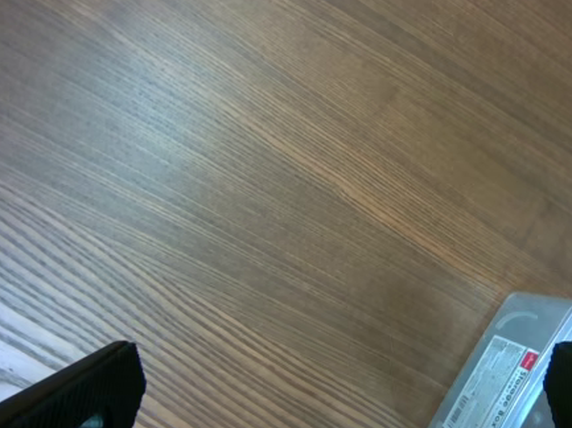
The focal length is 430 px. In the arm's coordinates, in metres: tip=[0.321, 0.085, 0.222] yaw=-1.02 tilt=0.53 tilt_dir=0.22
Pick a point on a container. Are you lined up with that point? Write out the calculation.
Container: pixel (493, 414)
Spot straight below the gripper: (289, 268)
Offset right in the picture ≈ 0.127 m
Offset up in the picture ≈ -0.088 m
Picture right, in the arm's axes = (cos(yaw), sin(yaw)) = (cos(-1.02), sin(-1.02)) = (0.523, -0.852)
Picture up, in the arm's axes = (-sin(yaw), cos(yaw)) = (0.852, 0.523)
Move = offset right × picture right + offset up × picture up = 0.127 × (0.523, -0.852) + (-0.088) × (0.852, 0.523) = (-0.009, -0.154) m
Goal = tip + move = (0.321, 0.085) + (-0.009, -0.154) = (0.312, -0.069) m
Distance to move = √((-0.009)² + (-0.154)²) = 0.154 m
Lined up (within 0.02 m)? 0.154 ≥ 0.02, so no
